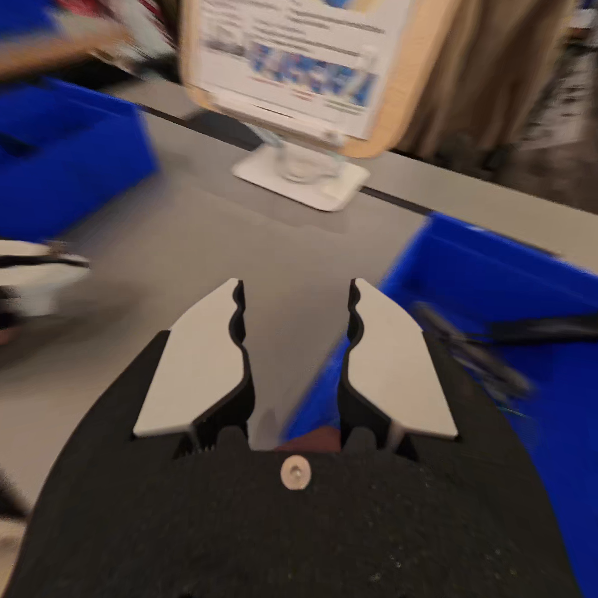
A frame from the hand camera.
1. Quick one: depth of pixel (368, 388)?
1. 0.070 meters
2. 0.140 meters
1. 0.070 meters
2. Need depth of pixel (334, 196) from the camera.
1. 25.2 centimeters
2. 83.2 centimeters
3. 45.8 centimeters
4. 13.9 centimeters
3. 45.8 centimeters
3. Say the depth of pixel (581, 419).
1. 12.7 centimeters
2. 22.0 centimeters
2. 22.0 centimeters
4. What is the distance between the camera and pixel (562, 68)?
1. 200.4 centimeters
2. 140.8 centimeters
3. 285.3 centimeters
2. 140.8 centimeters
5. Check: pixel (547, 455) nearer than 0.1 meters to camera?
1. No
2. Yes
1. No
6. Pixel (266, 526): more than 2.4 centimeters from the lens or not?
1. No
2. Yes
2. Yes
